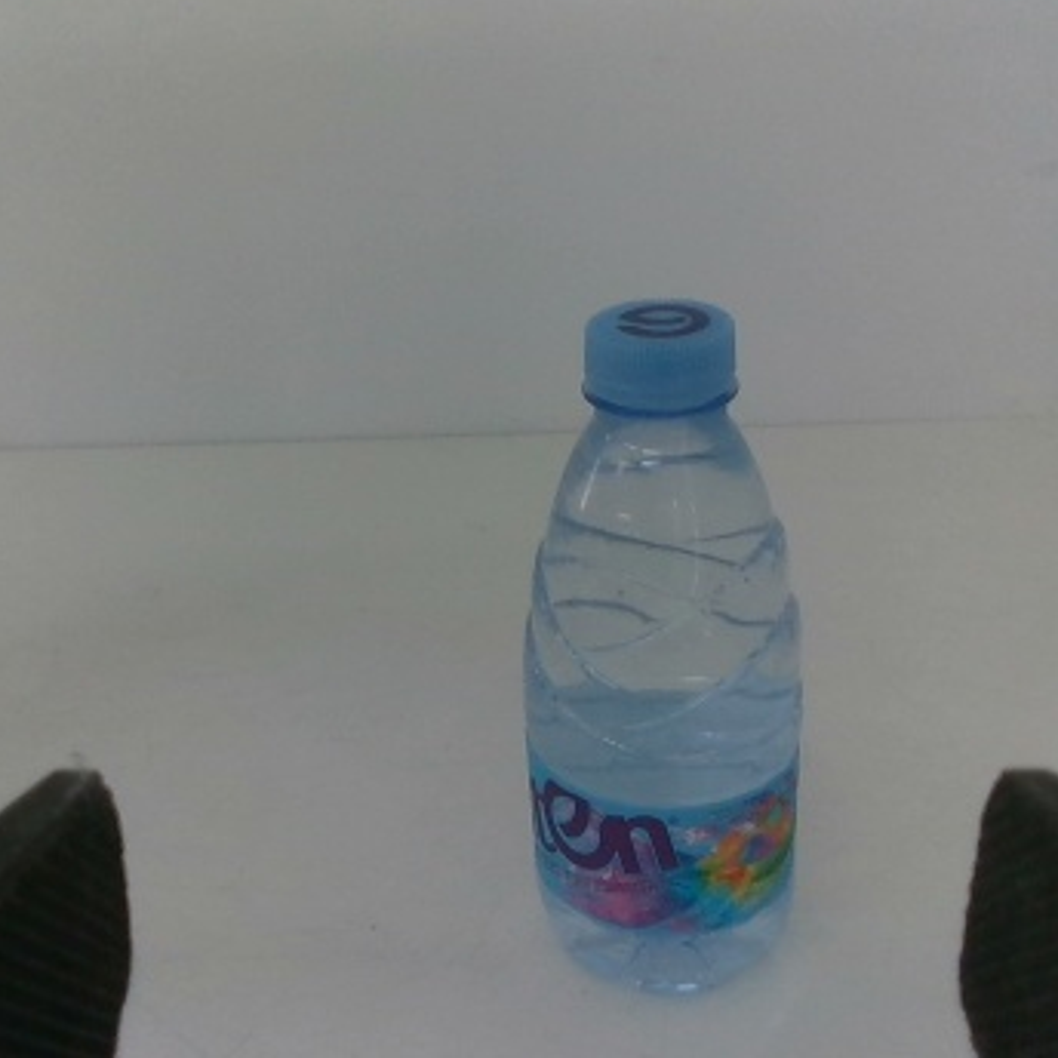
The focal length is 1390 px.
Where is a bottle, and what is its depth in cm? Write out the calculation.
Location: (662, 656)
Edge pixels: (661, 302), (661, 988)
Span in the image = 988 - 302 = 686 px
True span ≈ 16.2 cm
Distance = focal length × true span / span in the image = 1390 × 16.2 / 686 = 32.8 cm
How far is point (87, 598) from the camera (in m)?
0.528
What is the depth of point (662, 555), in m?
0.295
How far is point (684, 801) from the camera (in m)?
0.307
